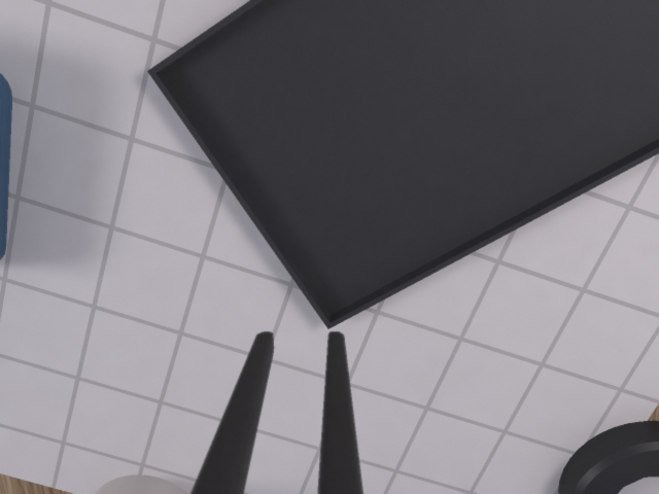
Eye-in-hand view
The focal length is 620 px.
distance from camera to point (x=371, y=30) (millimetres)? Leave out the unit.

271

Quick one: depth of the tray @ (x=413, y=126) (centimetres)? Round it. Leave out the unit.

29

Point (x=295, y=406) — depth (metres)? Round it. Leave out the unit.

0.35

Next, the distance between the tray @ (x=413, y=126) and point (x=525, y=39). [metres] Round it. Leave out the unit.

0.06

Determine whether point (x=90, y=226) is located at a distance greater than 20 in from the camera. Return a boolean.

false

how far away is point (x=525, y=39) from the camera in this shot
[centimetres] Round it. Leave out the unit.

27

